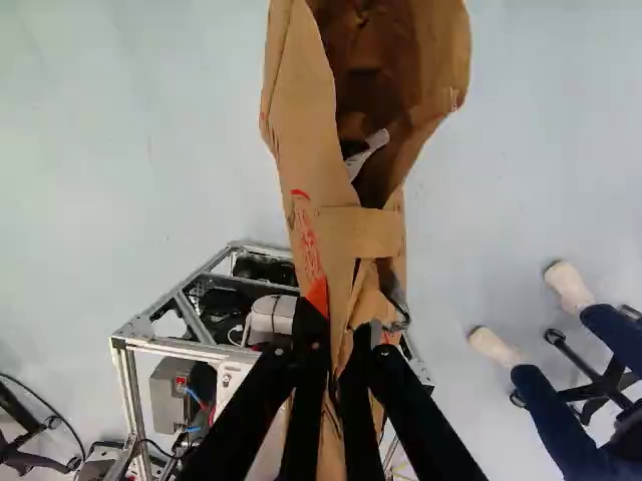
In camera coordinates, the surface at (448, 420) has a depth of 49.2 in.
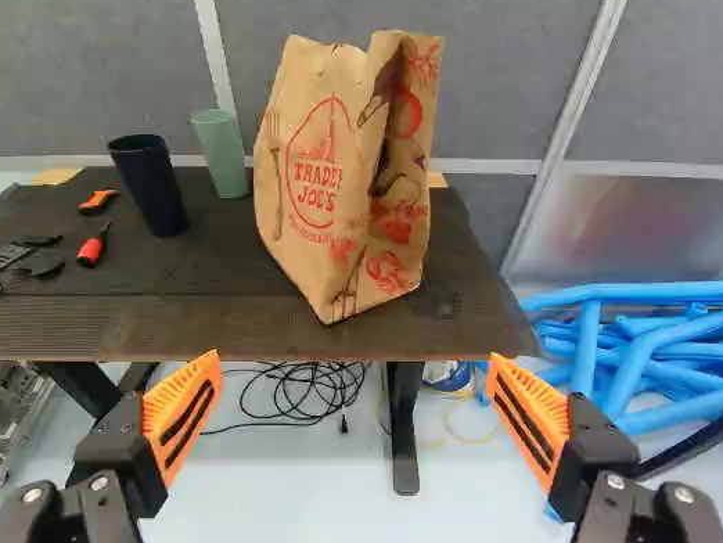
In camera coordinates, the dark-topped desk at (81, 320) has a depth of 18.2 in.
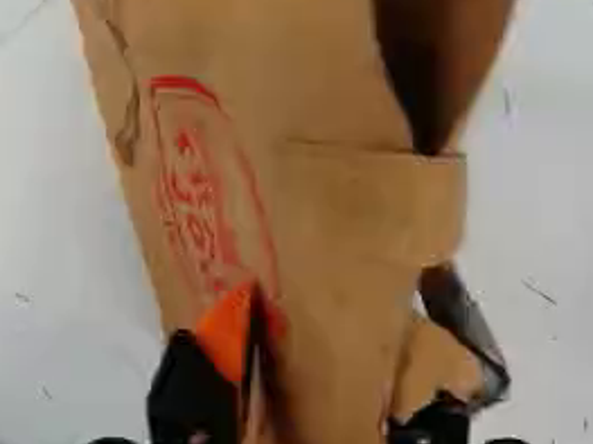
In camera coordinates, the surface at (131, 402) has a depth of 18.9 in.
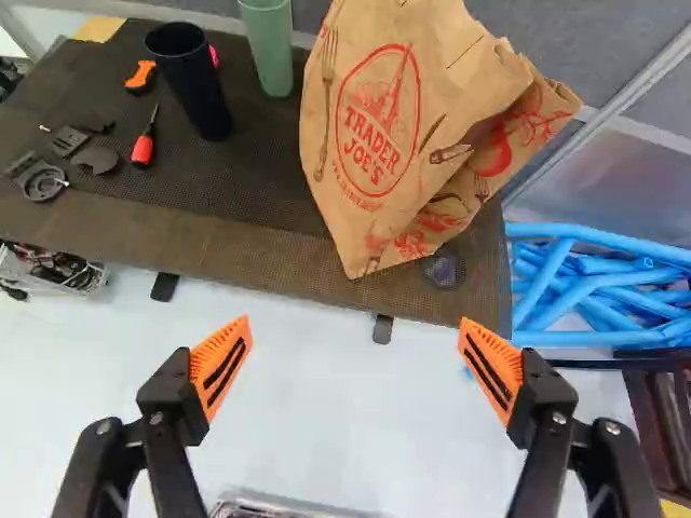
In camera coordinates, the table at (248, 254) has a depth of 17.4 in.
